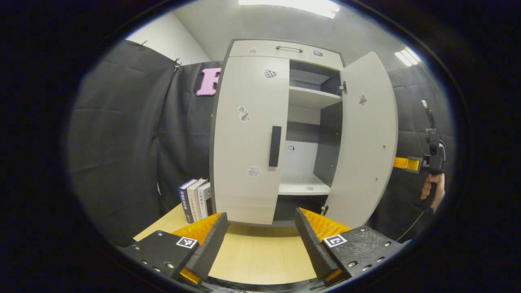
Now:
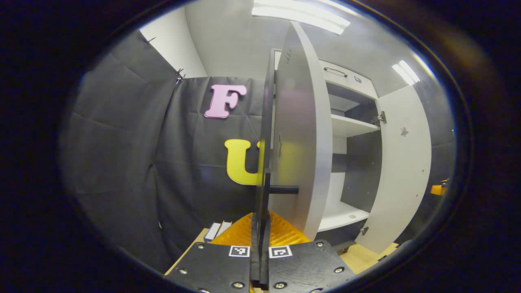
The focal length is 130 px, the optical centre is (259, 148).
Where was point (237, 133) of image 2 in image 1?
hidden
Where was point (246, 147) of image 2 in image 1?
hidden
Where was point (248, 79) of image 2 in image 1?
hidden
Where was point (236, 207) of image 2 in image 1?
hidden
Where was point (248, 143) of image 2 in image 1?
hidden
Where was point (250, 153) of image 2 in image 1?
hidden
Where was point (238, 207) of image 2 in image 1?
hidden
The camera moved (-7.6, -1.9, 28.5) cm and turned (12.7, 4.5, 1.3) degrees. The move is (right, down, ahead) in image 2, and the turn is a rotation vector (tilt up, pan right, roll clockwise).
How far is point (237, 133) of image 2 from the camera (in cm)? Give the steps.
Same point in image 1: hidden, so can't triangulate
Depth by eye ≈ 74.8 cm
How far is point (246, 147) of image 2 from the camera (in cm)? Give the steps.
Same point in image 1: hidden, so can't triangulate
Depth by eye ≈ 71.4 cm
